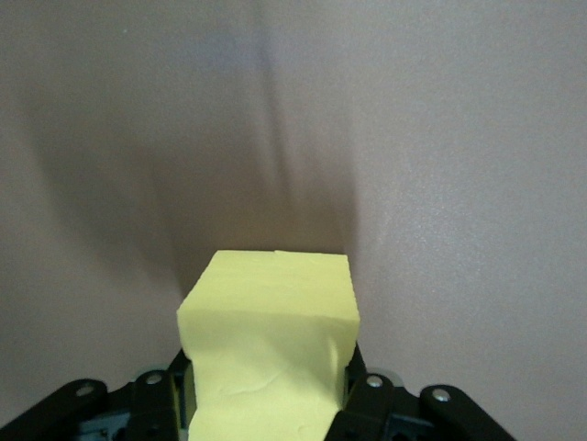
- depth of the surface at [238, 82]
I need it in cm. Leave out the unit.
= 15.7
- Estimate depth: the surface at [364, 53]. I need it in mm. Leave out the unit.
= 150
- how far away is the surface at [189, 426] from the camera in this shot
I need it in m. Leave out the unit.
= 0.128
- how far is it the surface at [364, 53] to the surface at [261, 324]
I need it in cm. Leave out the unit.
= 11.7
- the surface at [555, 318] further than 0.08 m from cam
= yep
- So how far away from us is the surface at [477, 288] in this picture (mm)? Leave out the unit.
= 173
